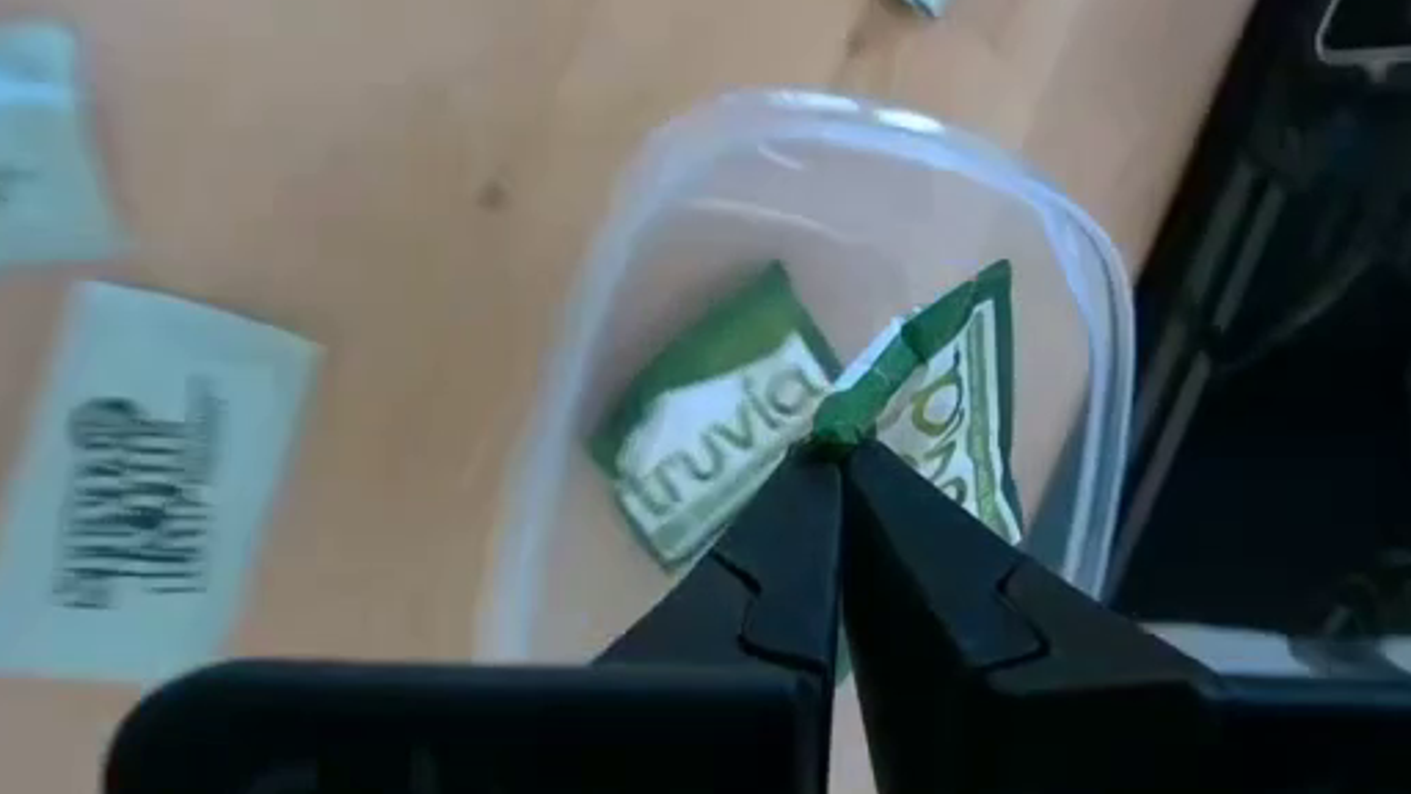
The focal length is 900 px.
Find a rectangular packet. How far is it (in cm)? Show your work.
Pixel: (704, 423)
Opposite edges: (623, 508), (810, 321)
Span in pixels = √((810 - 623)² + (508 - 321)²) = 264 px
Real span ≈ 5.2 cm
Distance = focal length · real span / span in pixels = 900 · 5.2 / 264 = 17.7 cm
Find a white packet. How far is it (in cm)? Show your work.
Pixel: (152, 461)
Opposite edges: (80, 675), (203, 307)
Span in pixels = √((203 - 80)² + (675 - 307)²) = 388 px
Real span ≈ 6.3 cm
Distance = focal length · real span / span in pixels = 900 · 6.3 / 388 = 14.6 cm
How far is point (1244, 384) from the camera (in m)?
0.226
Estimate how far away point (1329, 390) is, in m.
0.228
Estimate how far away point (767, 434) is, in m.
0.178
